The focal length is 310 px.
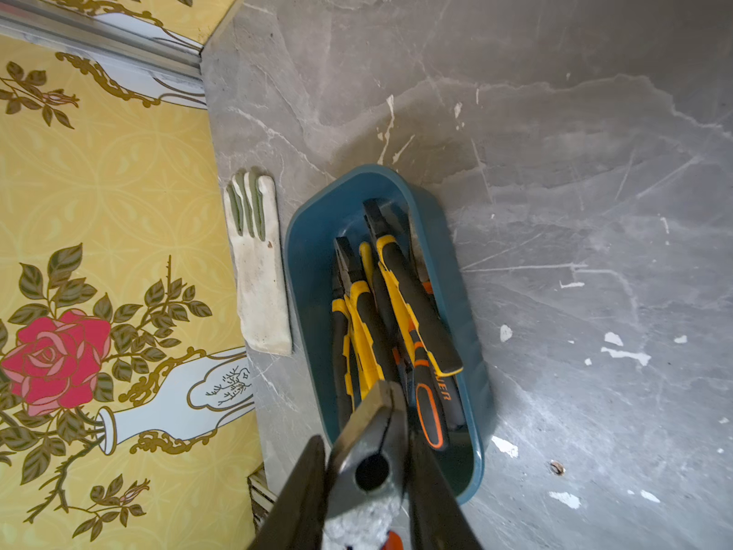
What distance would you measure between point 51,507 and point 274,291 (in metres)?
0.388

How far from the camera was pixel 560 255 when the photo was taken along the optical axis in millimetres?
215

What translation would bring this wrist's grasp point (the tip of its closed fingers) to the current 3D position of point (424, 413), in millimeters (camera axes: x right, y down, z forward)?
(44, 43, 132)

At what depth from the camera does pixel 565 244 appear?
212 mm

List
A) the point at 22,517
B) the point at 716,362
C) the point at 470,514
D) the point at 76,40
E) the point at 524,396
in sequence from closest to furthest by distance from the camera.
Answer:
the point at 716,362
the point at 524,396
the point at 470,514
the point at 22,517
the point at 76,40

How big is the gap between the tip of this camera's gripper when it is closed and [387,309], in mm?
180

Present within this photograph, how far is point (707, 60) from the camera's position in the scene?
163 mm

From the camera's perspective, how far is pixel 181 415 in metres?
0.514

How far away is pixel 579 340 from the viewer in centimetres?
21.4

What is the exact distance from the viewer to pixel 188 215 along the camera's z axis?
0.547 m

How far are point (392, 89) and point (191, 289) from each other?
45.9cm

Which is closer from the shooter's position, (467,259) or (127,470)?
(467,259)

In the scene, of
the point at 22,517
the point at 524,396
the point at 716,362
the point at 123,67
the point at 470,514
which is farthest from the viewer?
the point at 123,67

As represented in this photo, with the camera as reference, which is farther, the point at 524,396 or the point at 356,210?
the point at 356,210

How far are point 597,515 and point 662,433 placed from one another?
0.075 metres

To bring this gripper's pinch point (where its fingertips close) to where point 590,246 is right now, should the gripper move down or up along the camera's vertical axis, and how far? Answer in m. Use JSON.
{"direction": "up", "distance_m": 0.068}

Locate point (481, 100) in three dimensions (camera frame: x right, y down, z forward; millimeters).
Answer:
(86, -123, 236)

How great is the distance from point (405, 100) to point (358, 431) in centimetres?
27.1

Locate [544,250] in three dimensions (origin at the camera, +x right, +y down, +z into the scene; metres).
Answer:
(0.125, -0.016, 0.221)

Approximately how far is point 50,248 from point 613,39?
0.631 meters

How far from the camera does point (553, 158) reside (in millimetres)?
211

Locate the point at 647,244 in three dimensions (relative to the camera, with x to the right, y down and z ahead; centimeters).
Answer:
(16.5, -1.7, 18.6)

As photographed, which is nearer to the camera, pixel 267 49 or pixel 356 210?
pixel 356 210

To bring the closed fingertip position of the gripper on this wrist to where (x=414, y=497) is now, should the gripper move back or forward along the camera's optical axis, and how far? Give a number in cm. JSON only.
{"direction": "back", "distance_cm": 1.8}

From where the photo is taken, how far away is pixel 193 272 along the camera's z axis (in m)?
0.546

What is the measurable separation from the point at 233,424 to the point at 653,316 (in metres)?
0.620

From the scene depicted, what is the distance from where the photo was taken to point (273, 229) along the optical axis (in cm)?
42.2
